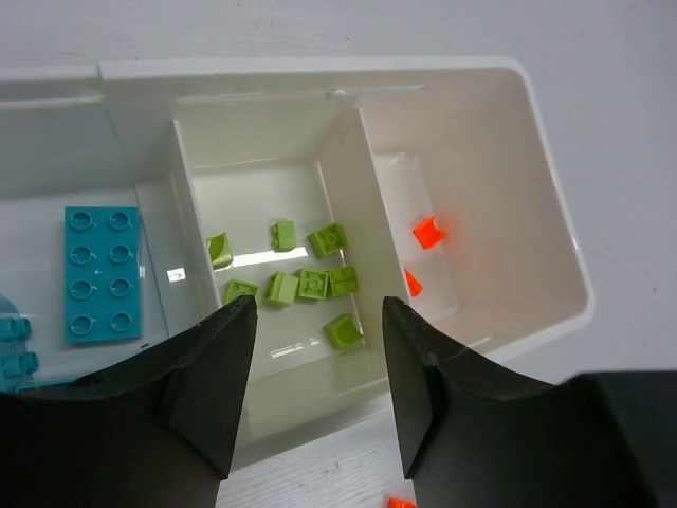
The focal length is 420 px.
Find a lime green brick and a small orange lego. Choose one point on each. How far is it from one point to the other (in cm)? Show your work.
Lime green brick: at (342, 330), depth ~ 24.4 cm
Small orange lego: at (426, 232), depth ~ 28.1 cm
Difference across the image ~ 8.3 cm
Depth difference = 28.1 - 24.4 = 3.7 cm
Straight-line distance = sqrt(difference across the image**2 + depth difference**2) = sqrt(8.3**2 + 3.7**2) = 9.1 cm
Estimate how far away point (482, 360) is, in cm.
8.7
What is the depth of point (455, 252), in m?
0.280
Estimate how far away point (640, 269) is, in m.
0.367
